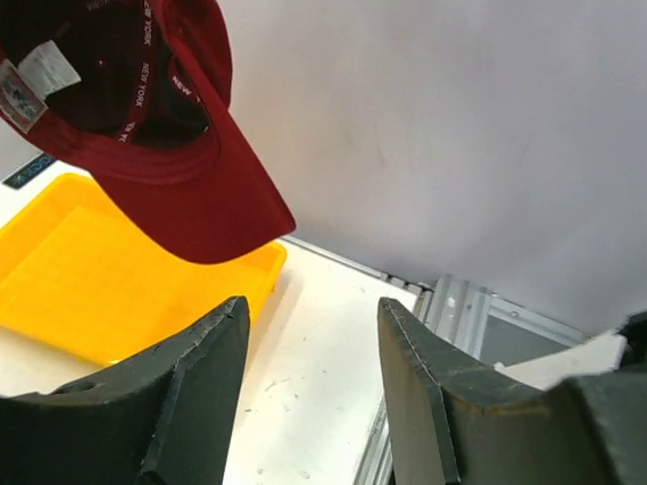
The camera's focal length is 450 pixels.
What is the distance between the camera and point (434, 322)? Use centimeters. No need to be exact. Approx. 64 cm
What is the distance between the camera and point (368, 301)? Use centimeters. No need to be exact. Approx. 69 cm
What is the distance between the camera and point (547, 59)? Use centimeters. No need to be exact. Approx. 45 cm
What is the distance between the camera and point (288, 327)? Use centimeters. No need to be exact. Approx. 64 cm
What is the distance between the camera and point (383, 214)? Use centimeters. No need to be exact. Approx. 68 cm
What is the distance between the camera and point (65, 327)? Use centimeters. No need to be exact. Approx. 59 cm
